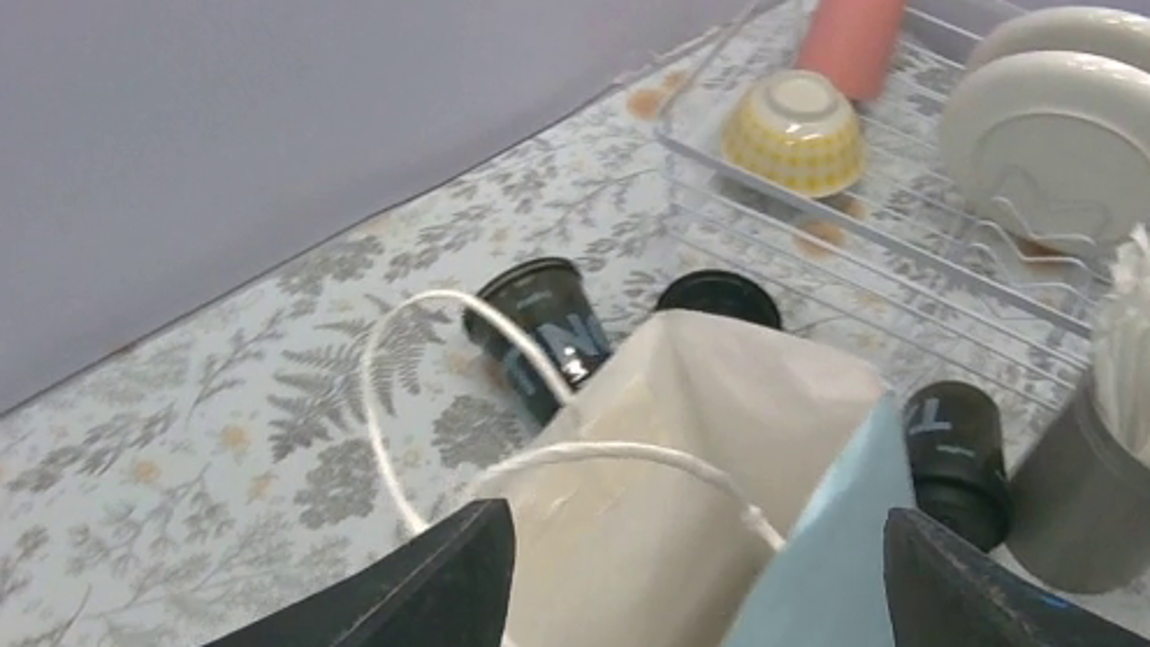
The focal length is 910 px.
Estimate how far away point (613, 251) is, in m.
0.71
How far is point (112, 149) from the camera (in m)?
0.56
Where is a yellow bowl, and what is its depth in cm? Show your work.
Position in the image: (796, 131)
Edges: (741, 104), (864, 157)
Apparent size = √((864 − 741)² + (157 − 104)²) = 134 px
Actual size ≈ 10.6 cm
Depth = focal length × actual size / apparent size = 910 × 10.6 / 134 = 72.0 cm
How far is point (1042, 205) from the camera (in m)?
0.67
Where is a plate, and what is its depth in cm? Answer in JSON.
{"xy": [1070, 147], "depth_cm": 61.2}
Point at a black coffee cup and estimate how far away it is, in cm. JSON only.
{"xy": [543, 297], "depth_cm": 58.6}
